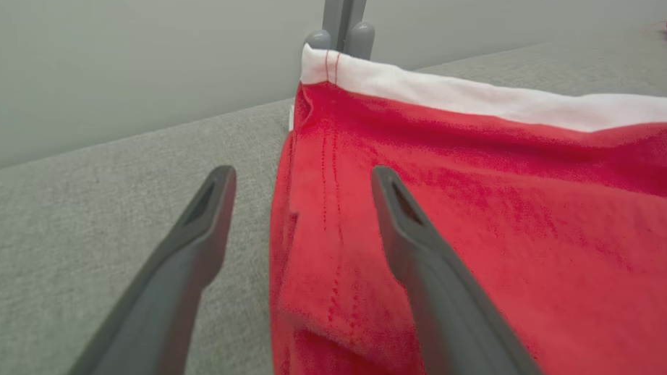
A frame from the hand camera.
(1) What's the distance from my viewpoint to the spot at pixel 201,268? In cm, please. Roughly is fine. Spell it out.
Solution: eight centimetres
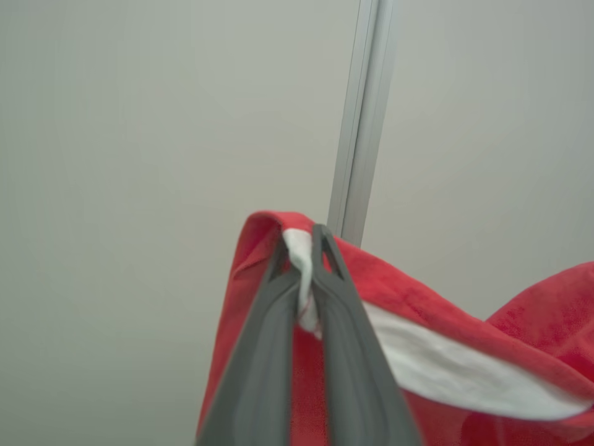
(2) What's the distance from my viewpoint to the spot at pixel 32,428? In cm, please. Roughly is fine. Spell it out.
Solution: forty-two centimetres
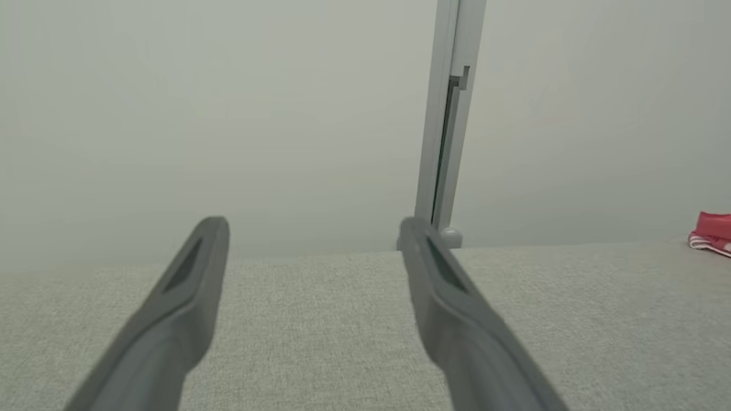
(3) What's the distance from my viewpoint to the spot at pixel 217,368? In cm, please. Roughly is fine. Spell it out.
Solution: twenty-seven centimetres
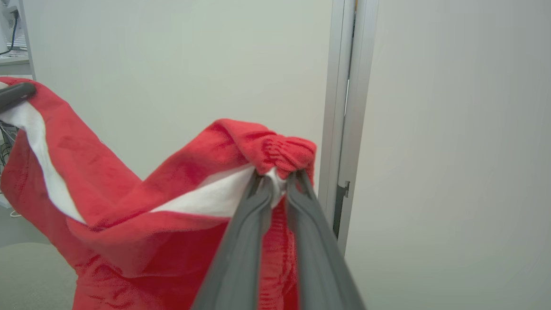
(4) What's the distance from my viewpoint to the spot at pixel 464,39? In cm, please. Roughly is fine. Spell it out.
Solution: thirty-two centimetres
